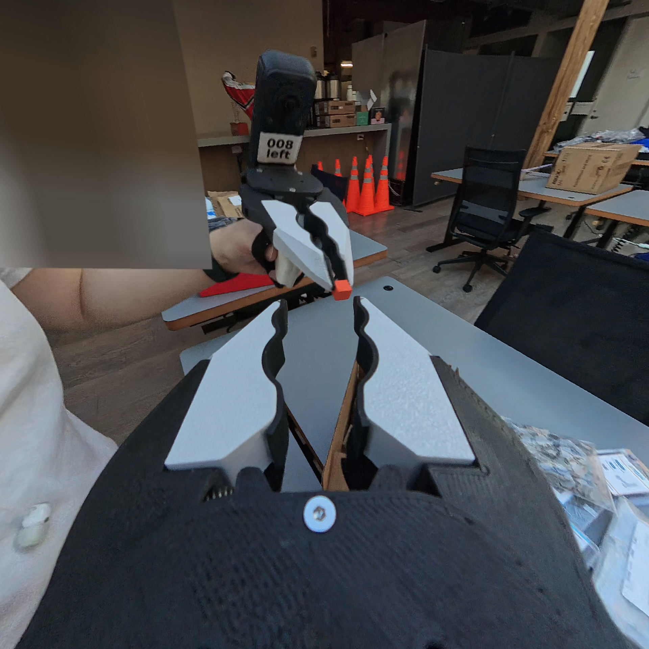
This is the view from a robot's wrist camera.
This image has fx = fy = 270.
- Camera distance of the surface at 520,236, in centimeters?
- From the lens, the surface at 520,236 is about 199.3 cm away.
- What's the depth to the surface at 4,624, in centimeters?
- From where the picture was taken, the surface at 4,624 is about 13.6 cm away.
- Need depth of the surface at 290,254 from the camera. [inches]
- In camera coordinates, the surface at 290,254 has a depth of 7.9 in.
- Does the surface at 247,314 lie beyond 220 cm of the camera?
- no
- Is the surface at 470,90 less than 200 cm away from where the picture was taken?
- no
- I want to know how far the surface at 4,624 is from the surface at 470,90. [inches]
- The surface at 4,624 and the surface at 470,90 are 211.8 in apart.
